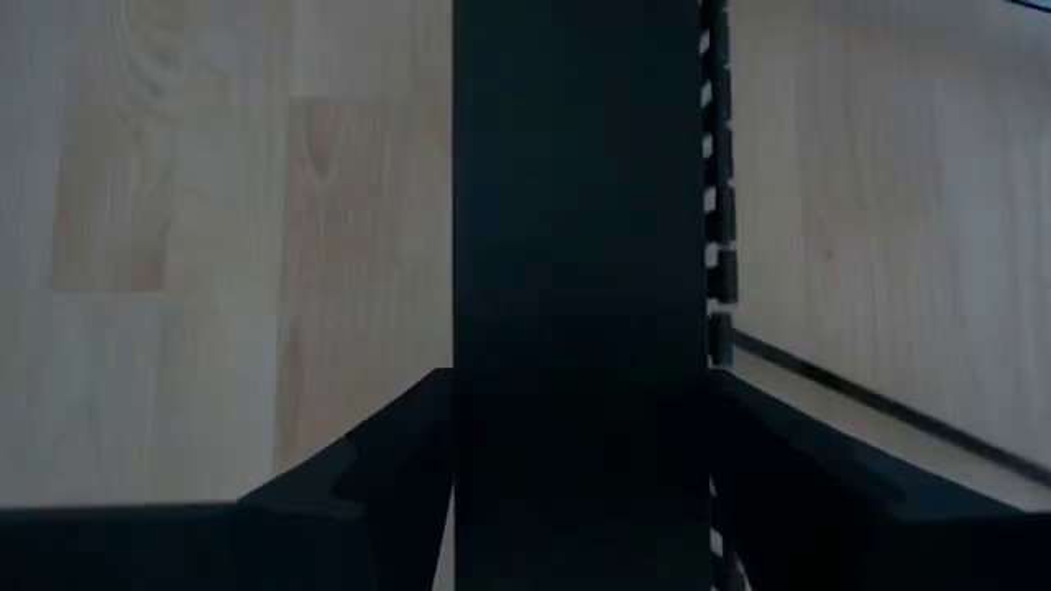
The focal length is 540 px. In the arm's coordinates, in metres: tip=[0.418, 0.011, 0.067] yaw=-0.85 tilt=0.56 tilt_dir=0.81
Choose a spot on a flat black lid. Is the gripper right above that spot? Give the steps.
Flat black lid: pixel (575, 247)
Where the gripper would land: (583, 388)
Gap right in the picture ≈ -0.002 m
Gap up in the picture ≈ 0.027 m
Picture right, in the arm's axes = (cos(yaw), sin(yaw)) = (cos(-0.85), sin(-0.85)) = (0.660, -0.751)
Picture up, in the arm's axes = (-sin(yaw), cos(yaw)) = (0.751, 0.660)
Move = gap right × picture right + gap up × picture up = -0.002 × (0.660, -0.751) + 0.027 × (0.751, 0.660) = (0.019, 0.019) m
Target = tip + move = (0.418, 0.011) + (0.019, 0.019) = (0.437, 0.030) m
Distance to move = √(0.019² + 0.019²) = 0.027 m
Lined up (within 0.02 m)? 0.027 ≥ 0.02, so no
